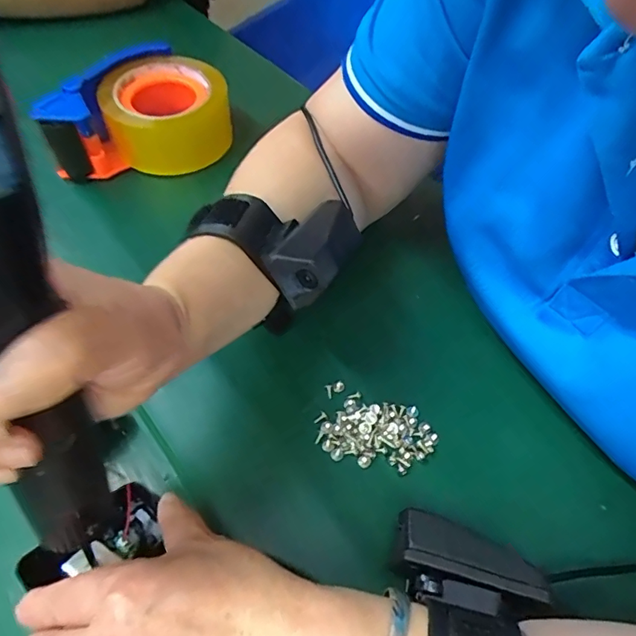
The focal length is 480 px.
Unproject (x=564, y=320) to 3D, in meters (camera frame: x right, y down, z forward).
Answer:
(0.137, 0.002, 0.265)

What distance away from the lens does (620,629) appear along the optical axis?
0.679ft

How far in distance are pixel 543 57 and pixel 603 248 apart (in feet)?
0.307

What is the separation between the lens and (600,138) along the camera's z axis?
0.185 m

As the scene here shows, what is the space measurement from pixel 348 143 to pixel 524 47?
0.419 ft

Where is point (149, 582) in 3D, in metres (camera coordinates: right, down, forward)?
(-0.065, 0.103, 0.186)

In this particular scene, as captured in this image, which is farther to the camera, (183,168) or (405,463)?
(183,168)

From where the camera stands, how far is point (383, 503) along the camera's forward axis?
0.881 feet

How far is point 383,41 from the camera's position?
0.261 meters

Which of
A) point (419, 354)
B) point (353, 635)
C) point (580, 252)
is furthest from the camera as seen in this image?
point (419, 354)

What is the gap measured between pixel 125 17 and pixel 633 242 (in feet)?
2.011

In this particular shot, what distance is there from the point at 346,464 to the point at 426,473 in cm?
4.6

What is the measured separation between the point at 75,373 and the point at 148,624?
104mm

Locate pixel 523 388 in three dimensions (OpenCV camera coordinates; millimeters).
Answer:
(132, 45, 307)

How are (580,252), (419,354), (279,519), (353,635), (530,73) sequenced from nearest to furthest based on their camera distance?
(353,635) < (530,73) < (580,252) < (279,519) < (419,354)

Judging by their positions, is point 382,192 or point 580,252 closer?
point 580,252

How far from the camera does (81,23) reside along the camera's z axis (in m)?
0.558

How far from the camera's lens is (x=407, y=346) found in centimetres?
33.6

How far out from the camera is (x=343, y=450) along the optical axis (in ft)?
0.933

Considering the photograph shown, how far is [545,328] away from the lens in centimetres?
27.5

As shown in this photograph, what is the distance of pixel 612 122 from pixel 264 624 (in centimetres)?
23.1

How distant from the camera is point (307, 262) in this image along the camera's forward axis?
22.5 cm

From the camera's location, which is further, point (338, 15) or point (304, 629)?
point (338, 15)
